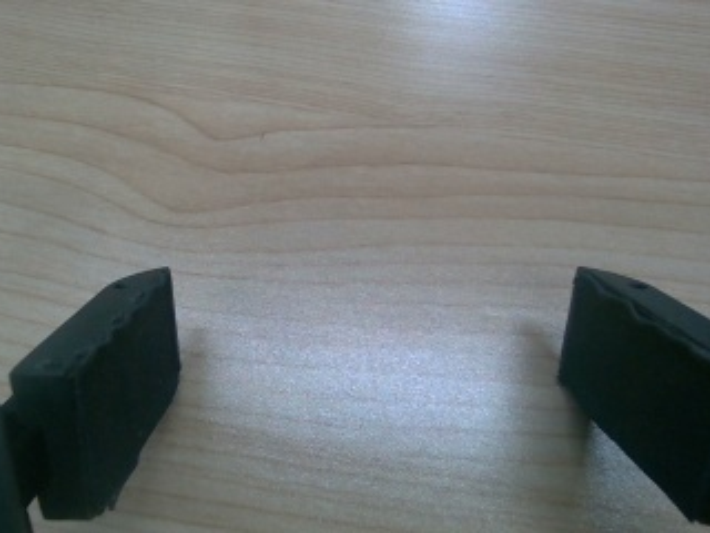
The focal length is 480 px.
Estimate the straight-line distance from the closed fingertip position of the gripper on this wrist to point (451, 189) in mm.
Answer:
39

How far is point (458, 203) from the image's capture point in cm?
12.8

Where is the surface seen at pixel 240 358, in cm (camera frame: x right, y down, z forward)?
(-2.5, 2.0, 10.5)

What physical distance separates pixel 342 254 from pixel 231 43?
84mm

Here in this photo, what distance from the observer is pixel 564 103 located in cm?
14.7

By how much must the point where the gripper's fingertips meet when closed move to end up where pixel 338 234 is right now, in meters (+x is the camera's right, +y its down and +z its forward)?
(-0.007, -0.014, 0.008)

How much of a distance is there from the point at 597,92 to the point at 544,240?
5.9cm

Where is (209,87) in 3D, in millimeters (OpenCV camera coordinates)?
(-44, -53, 142)

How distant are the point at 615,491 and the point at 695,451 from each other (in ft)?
0.131

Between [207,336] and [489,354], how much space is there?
0.063 metres

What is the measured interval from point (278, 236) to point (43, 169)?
0.068 m

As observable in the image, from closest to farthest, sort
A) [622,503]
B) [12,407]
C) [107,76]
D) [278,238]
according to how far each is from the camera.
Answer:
[12,407] → [622,503] → [278,238] → [107,76]

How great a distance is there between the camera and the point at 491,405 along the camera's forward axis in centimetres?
10.4

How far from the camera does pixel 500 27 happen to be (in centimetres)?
16.1

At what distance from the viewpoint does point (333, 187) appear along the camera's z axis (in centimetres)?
12.8

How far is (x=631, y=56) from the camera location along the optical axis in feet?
0.519

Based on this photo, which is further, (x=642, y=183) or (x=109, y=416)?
(x=642, y=183)

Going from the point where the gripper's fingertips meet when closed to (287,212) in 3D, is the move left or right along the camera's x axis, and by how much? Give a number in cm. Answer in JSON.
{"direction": "left", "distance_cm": 2.0}

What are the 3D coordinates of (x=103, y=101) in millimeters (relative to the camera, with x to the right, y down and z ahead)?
(-74, -49, 137)

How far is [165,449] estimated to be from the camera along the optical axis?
95 millimetres

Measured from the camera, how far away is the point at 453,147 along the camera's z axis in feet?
0.449

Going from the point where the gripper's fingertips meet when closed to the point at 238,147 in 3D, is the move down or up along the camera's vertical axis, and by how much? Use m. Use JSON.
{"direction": "up", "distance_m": 0.039}

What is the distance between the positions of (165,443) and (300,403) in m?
0.029

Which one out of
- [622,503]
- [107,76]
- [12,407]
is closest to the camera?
[12,407]

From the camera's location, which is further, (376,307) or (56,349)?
(376,307)

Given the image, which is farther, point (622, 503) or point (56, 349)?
point (622, 503)

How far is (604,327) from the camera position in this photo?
0.080 m
